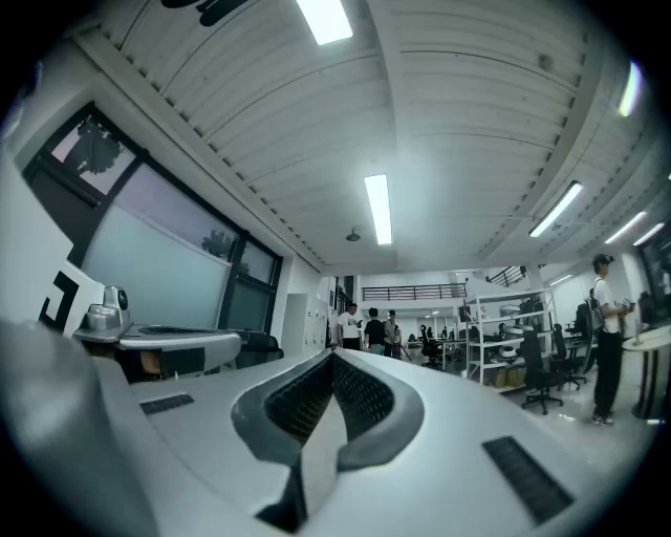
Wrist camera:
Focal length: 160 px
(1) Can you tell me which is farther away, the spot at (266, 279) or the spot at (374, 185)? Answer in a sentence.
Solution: The spot at (266, 279) sits farther back.
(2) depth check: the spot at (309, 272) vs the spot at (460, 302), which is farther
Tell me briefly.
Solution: The spot at (460, 302), I'd say.
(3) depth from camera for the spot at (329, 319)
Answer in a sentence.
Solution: The spot at (329, 319) sits about 3.74 m away.
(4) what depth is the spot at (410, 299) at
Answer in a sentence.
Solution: That's 6.09 m.
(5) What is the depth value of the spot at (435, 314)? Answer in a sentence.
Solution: It's about 6.03 m away.
